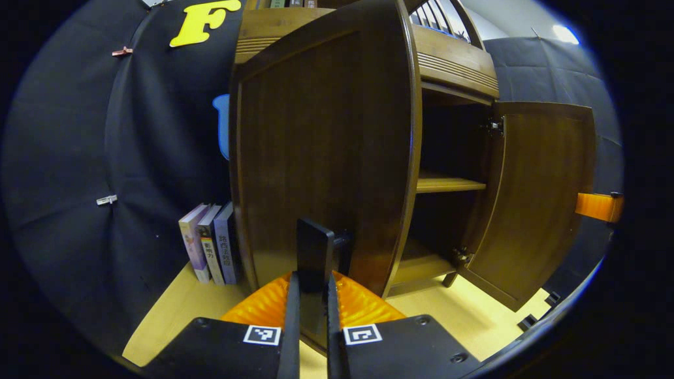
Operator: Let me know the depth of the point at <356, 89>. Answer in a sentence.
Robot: That's 119 mm.
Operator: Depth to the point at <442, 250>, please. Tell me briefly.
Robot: Around 567 mm.
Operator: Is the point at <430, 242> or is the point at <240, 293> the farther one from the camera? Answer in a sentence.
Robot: The point at <430, 242> is more distant.
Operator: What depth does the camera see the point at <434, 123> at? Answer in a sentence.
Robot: It's 591 mm away.
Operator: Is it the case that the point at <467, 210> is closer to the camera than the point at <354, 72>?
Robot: Nope
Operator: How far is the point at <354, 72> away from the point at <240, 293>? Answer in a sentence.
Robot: They're about 609 mm apart.
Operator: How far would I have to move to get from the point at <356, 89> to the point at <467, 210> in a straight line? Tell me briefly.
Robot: Estimated: 506 mm.
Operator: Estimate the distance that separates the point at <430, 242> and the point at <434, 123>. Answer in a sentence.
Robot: It comes to 438 mm.
